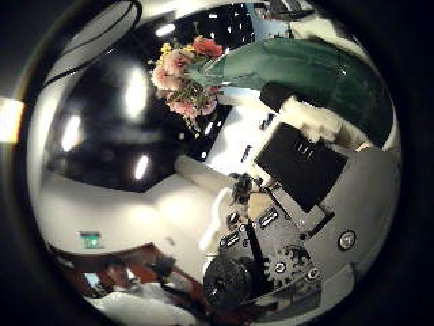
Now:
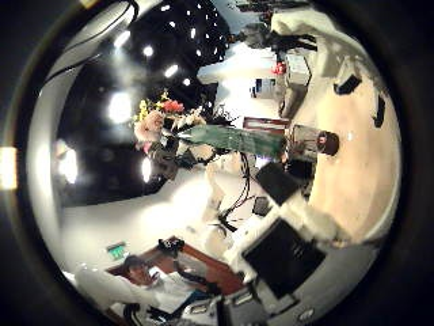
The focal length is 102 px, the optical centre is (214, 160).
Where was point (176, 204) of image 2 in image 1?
[162, 213]
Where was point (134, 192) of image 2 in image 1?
[123, 182]
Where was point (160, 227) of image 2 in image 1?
[140, 230]
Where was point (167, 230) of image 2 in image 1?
[146, 234]
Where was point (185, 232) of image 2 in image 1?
[164, 242]
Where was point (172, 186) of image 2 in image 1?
[161, 192]
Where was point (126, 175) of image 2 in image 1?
[120, 165]
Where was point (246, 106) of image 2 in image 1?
[252, 135]
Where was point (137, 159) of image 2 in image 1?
[136, 153]
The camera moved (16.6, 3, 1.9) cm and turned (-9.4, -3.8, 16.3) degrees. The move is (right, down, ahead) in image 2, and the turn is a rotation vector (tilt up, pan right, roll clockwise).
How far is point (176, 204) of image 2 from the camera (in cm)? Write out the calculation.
Match in image 1: (162, 213)
Lens distortion: too large to triangulate
Estimated depth ≈ 241.8 cm
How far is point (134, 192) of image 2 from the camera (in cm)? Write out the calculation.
Match in image 1: (123, 182)
Lens distortion: too large to triangulate
Estimated depth ≈ 245.6 cm
